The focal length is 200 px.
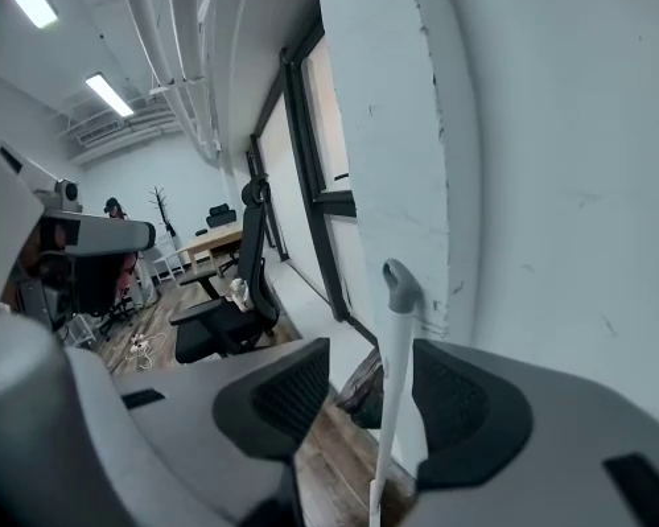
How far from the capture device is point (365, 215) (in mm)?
178

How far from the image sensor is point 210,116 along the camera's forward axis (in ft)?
5.960

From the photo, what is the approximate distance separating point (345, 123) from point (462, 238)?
139 mm

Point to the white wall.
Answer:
[577, 164]

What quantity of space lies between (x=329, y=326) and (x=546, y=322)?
4.563 ft

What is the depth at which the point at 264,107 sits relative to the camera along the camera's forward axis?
1.477 meters

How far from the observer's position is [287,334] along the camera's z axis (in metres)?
1.544

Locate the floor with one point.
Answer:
(325, 460)

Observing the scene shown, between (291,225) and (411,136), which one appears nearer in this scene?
(411,136)

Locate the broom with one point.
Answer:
[398, 334]

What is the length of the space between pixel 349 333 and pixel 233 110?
2031 mm

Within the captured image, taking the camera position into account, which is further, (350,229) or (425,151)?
(350,229)

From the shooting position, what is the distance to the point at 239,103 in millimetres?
1319

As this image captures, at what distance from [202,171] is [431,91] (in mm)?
4594

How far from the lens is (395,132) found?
0.111m

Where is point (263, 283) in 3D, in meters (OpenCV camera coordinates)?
(-0.368, 0.112, 1.119)

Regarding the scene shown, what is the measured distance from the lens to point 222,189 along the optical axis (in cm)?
372.3

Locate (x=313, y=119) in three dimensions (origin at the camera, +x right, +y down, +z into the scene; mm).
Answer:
(-107, -729, 880)

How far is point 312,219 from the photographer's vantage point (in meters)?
1.124

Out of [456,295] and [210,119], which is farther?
[210,119]
